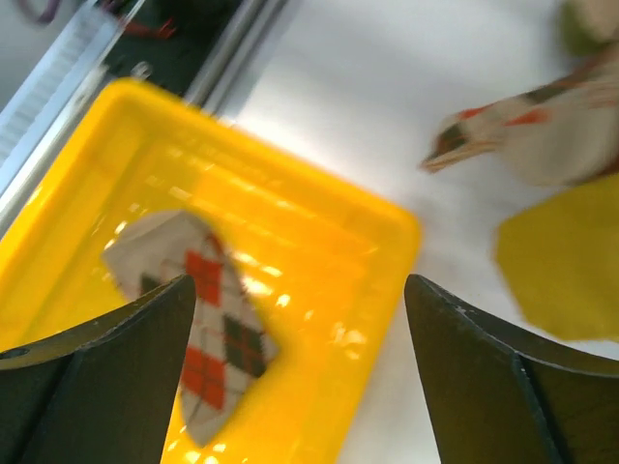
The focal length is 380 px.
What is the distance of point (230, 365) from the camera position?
11.03 inches

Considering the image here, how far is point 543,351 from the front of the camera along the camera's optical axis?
0.078 m

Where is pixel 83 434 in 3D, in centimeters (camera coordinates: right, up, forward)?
(-4.5, -4.0, 7.5)

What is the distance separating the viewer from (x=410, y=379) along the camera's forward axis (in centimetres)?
30.7

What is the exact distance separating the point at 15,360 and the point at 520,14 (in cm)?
50.1

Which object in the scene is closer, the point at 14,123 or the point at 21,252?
the point at 21,252

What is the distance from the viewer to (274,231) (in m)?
0.316

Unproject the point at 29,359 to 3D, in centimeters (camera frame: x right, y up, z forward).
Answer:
(-5.2, -2.3, 7.0)

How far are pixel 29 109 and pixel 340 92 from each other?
0.879ft

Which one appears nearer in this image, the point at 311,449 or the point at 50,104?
the point at 311,449

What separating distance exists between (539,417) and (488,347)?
2.0cm

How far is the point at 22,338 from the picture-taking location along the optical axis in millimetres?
271

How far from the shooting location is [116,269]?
281 millimetres

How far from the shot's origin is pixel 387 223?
0.277 meters

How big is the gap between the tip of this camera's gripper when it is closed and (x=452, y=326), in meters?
0.064

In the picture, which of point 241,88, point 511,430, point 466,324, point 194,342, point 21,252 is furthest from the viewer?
point 241,88

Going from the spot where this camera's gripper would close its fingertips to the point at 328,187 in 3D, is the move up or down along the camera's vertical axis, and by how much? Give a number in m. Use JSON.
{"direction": "up", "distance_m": 0.054}

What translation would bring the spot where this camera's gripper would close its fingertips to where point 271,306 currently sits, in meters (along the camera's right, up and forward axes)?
(-0.027, -0.037, 0.154)

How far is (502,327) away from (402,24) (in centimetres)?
37.0

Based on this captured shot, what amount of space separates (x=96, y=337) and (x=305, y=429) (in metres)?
0.237

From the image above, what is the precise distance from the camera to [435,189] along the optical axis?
1.129ft

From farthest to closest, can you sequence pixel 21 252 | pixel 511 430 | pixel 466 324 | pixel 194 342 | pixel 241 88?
1. pixel 241 88
2. pixel 194 342
3. pixel 21 252
4. pixel 466 324
5. pixel 511 430

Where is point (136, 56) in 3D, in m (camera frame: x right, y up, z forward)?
(-0.151, 0.156, 0.328)

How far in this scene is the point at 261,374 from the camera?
0.289 meters

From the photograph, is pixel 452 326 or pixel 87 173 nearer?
pixel 452 326

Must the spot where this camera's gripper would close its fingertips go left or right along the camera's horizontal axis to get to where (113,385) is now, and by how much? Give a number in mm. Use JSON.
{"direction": "left", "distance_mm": 42}

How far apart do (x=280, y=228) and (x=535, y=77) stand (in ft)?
1.002
